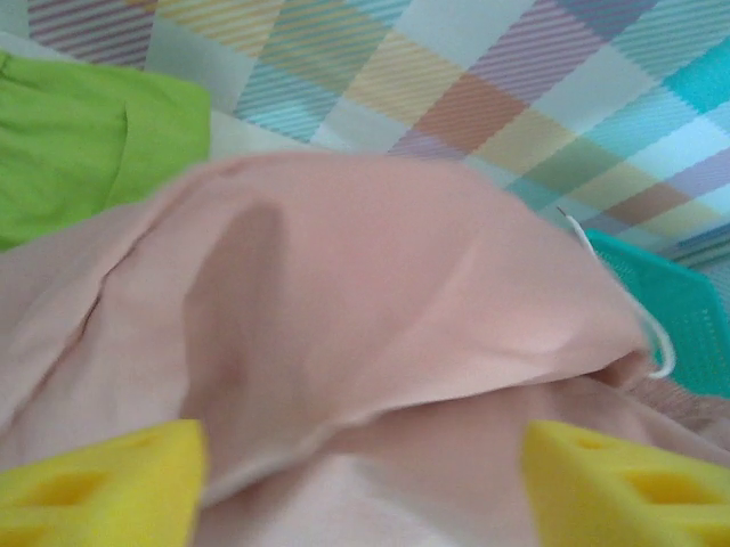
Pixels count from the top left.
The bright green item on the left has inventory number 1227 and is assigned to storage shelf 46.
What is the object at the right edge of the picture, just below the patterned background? It appears to be a turquoise plastic basket with perforated sides.
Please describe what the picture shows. The picture shows a rumpled pink cloth between two yellow gripper jaws, with a bright green cloth on the left, a turquoise basket on the right, and a multicoloured plaid fabric behind them.
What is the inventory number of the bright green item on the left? The inventory number of the bright green item is 1227.
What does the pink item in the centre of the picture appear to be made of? It appears to be made of soft fabric.
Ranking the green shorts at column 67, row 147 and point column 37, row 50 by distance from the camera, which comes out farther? point column 37, row 50
